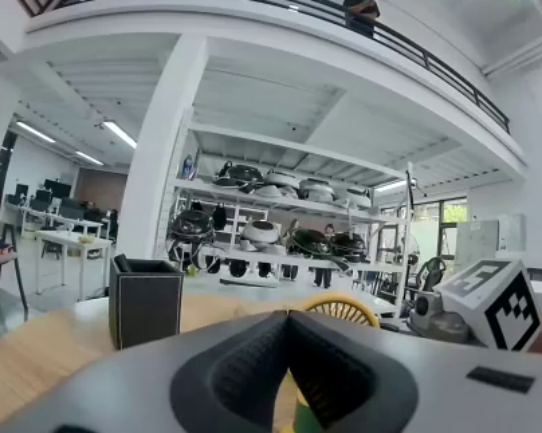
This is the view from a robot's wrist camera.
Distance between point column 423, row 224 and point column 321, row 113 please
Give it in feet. 14.7
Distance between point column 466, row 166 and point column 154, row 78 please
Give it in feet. 18.2
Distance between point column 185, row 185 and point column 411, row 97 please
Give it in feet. 7.3
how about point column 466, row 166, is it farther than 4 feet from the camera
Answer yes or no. yes
